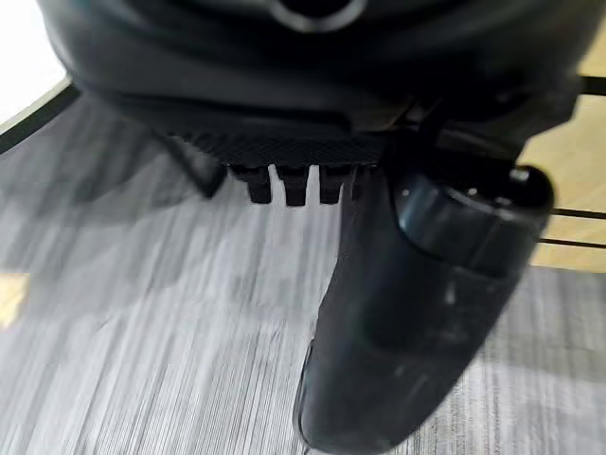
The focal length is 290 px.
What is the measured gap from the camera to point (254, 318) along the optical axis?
23.44 inches

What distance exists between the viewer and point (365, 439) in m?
0.076

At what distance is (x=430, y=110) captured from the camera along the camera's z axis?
0.053 metres

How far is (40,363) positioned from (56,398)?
0.282ft

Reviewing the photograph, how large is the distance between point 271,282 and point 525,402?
1.706 feet

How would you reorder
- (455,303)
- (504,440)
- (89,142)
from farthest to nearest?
1. (89,142)
2. (504,440)
3. (455,303)

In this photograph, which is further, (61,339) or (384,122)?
(61,339)

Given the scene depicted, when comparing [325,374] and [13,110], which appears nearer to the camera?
[325,374]

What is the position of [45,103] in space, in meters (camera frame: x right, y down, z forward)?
(-0.338, -0.167, 0.352)

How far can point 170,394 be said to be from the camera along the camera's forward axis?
1.823ft

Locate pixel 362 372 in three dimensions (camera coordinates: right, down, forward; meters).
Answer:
(0.010, 0.029, 0.063)

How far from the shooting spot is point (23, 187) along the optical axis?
2.610 ft

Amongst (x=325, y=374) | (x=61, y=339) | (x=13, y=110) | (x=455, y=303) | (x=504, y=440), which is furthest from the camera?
(x=61, y=339)

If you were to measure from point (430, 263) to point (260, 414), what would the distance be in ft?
1.969

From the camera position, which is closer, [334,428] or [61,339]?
[334,428]

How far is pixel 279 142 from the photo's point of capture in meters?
0.069

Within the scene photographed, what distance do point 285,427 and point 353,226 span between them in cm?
58.4

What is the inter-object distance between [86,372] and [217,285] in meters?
0.304

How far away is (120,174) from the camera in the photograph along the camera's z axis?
0.780 m

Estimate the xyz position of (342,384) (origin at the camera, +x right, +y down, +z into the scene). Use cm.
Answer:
(0.6, 3.5, 6.9)

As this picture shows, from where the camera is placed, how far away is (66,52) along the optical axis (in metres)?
0.047

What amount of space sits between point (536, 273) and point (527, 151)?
0.448 metres

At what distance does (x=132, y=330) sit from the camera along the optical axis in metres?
0.602
